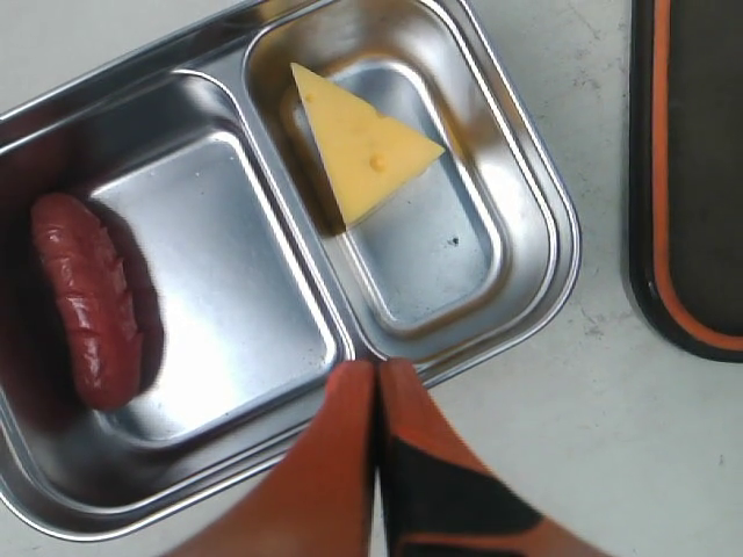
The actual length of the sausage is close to 9 cm.
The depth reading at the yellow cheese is 23 cm.
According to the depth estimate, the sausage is 24 cm from the camera.
